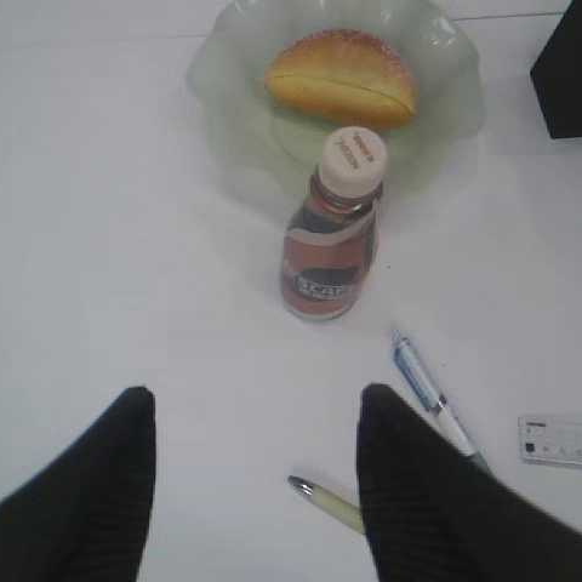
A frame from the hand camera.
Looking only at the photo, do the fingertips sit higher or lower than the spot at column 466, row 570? higher
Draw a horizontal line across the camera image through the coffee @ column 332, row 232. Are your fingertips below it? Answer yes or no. yes
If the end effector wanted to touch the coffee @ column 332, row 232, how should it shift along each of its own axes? 1.7 inches right, then 0.8 inches down, then 7.8 inches forward
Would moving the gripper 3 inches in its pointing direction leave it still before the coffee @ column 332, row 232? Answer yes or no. yes
